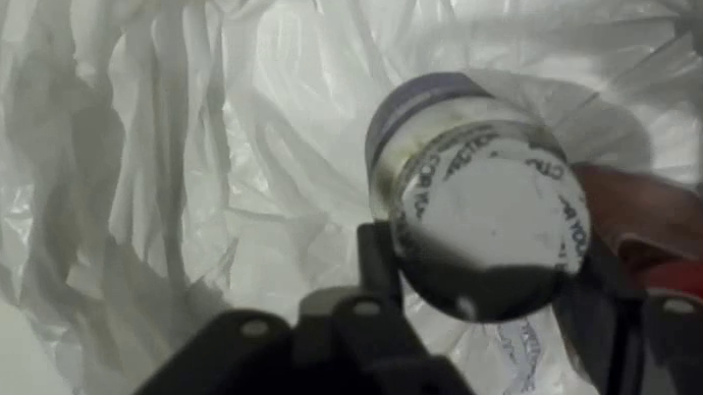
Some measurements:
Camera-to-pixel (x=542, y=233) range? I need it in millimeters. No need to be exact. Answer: 148mm.
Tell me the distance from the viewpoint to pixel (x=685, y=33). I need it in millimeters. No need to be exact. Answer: 237mm.
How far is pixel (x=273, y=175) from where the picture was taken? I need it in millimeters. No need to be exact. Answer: 267mm.
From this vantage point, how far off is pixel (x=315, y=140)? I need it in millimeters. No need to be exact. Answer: 264mm.
